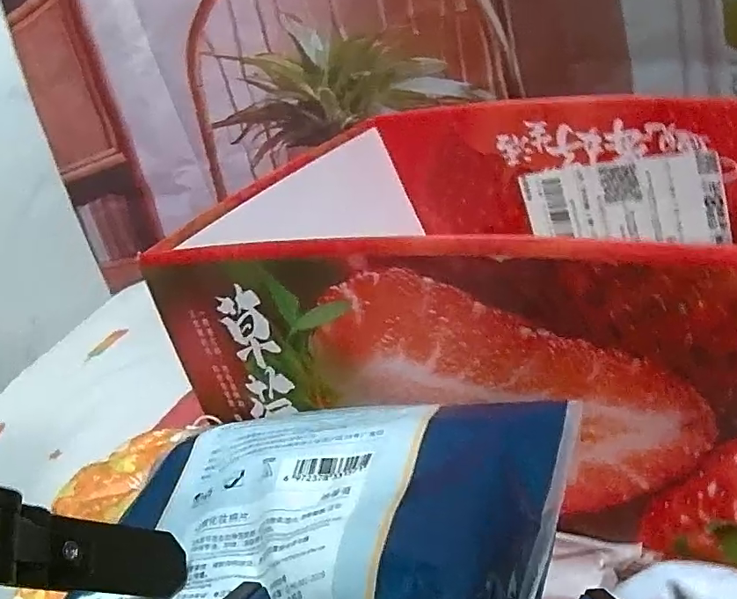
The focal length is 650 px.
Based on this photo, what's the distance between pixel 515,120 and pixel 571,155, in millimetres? 44mm
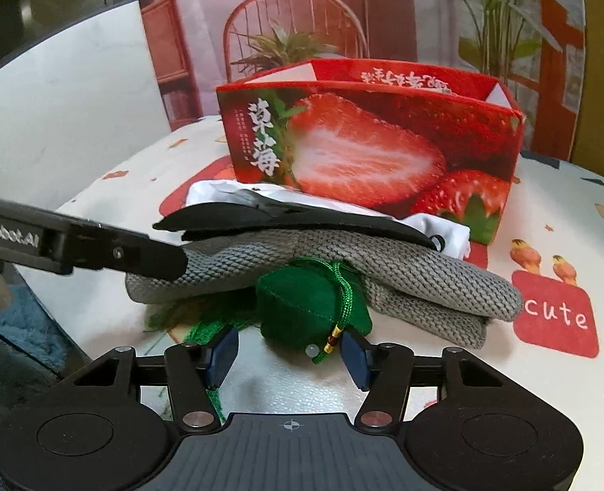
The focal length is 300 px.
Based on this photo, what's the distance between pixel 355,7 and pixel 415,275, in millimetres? 683mm
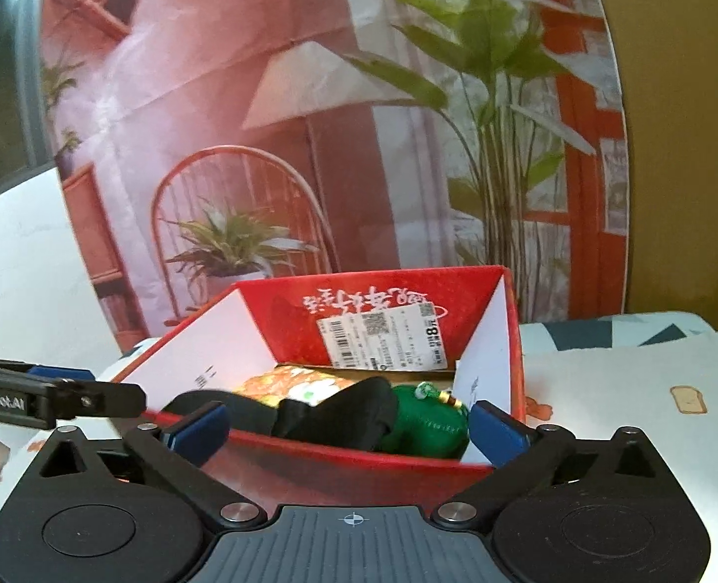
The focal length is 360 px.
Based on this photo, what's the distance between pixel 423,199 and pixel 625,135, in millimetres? 368mm
